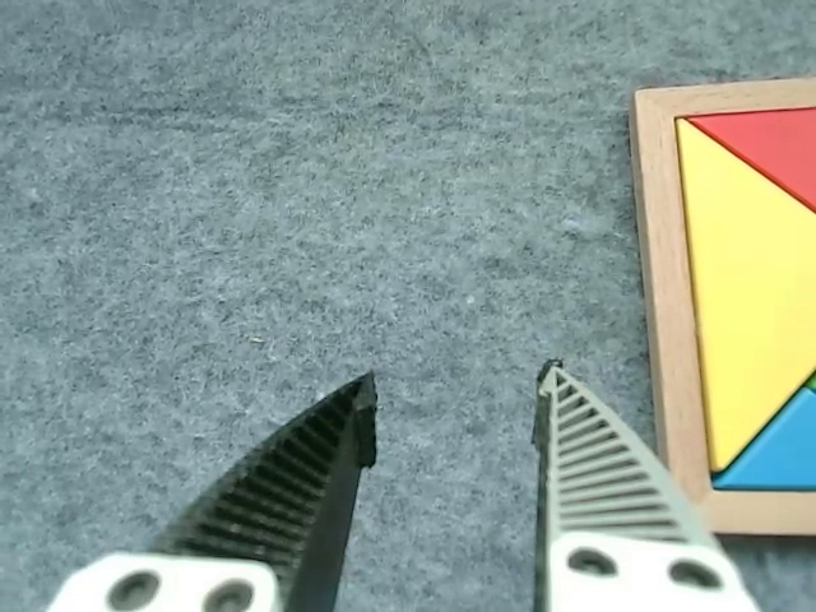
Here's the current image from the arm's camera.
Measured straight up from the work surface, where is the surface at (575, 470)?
0.075 metres.
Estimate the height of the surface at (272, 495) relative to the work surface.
0.078 metres.
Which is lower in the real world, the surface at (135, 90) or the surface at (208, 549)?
The surface at (135, 90).
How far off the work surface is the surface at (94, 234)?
0.000 metres.
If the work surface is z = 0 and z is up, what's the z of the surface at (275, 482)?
0.075 metres.
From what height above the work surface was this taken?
0.170 metres.
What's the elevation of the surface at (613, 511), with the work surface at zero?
0.082 metres.
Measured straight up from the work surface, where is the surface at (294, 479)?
0.074 metres.
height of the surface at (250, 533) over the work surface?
0.085 metres.
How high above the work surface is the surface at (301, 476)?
0.073 metres.
